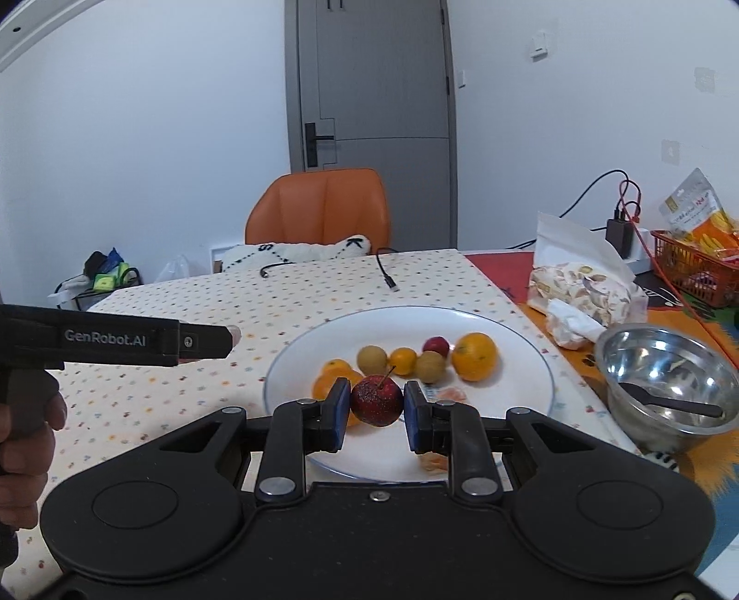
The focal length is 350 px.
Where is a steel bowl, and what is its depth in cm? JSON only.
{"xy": [673, 365], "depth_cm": 21.7}
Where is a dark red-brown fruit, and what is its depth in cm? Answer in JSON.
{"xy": [378, 407], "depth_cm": 12.3}
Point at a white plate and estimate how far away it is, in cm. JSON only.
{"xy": [373, 453], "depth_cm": 21.4}
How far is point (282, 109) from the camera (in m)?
1.532
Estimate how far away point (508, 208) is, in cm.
131.4
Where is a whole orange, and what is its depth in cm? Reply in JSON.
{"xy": [475, 353], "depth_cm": 26.0}
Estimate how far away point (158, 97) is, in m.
1.345
